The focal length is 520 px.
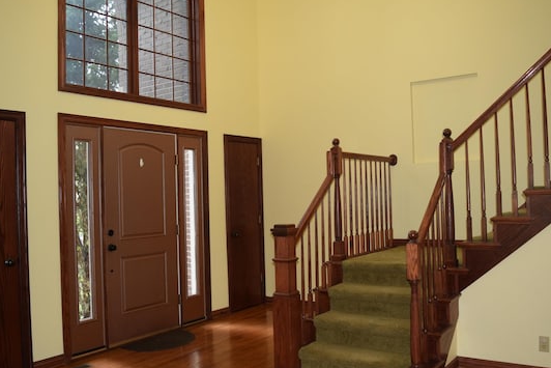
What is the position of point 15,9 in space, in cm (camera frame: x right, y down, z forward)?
(-211, -141, 426)

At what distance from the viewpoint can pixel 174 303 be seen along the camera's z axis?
5.48 m

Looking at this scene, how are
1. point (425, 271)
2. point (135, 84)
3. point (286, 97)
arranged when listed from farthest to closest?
point (286, 97)
point (135, 84)
point (425, 271)

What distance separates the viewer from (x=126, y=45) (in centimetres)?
525

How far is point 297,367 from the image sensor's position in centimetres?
391

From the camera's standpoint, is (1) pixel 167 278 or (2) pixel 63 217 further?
(1) pixel 167 278

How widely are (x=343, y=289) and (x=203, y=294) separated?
6.96 ft

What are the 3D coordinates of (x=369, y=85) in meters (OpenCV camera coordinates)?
(1.07, -1.12, 5.89)

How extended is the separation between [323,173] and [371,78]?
1246mm

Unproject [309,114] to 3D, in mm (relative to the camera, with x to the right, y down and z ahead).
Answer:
(414, -851, 6359)

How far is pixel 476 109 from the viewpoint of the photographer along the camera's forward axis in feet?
17.0

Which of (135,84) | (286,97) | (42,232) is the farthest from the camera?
(286,97)

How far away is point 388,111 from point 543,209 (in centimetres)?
244

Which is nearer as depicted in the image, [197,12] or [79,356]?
[79,356]

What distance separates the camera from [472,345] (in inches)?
156

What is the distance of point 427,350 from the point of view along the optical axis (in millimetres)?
3588

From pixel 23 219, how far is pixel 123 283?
3.88ft

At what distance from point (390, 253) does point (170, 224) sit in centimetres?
229

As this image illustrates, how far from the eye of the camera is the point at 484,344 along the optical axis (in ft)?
12.9

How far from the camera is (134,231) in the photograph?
201 inches

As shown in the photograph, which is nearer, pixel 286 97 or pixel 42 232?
pixel 42 232

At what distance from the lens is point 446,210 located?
3940 millimetres

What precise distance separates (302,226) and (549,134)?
2.48 meters
